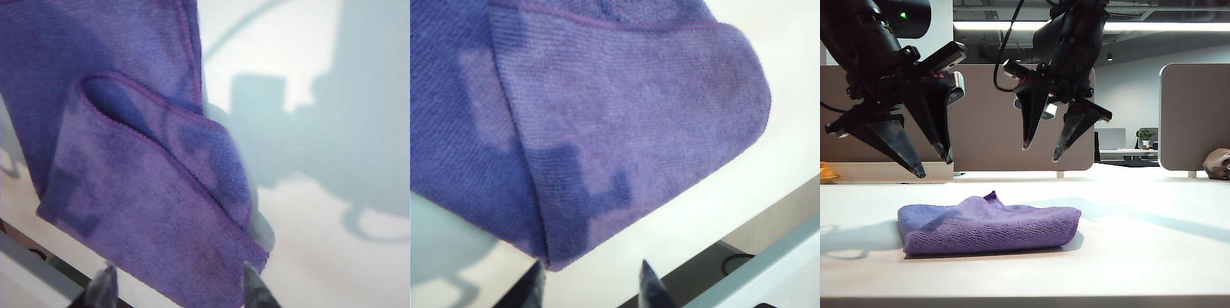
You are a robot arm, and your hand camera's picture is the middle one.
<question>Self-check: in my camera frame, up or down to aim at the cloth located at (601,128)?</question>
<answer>up</answer>
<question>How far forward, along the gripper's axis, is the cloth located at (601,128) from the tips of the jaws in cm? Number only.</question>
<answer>8.1</answer>
